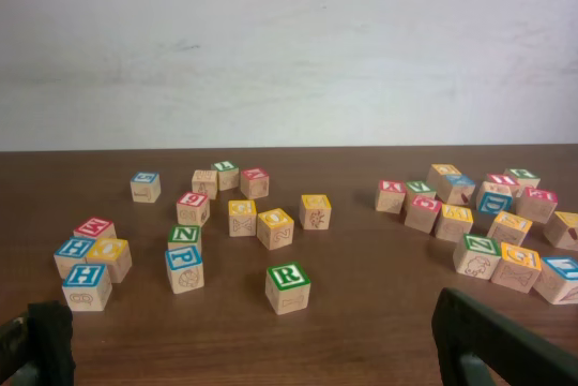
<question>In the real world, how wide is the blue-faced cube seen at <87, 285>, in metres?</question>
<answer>Best guess: 0.041 metres.</answer>
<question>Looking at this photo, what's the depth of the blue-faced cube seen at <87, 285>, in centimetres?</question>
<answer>I'd estimate 29.3 centimetres.</answer>
